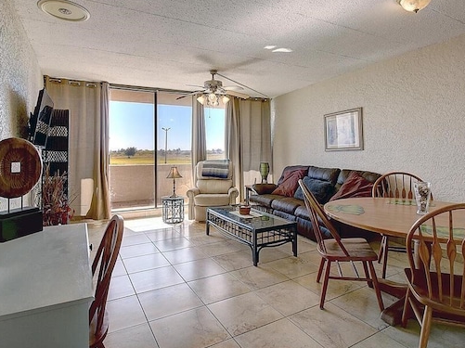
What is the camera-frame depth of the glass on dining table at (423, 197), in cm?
197.3
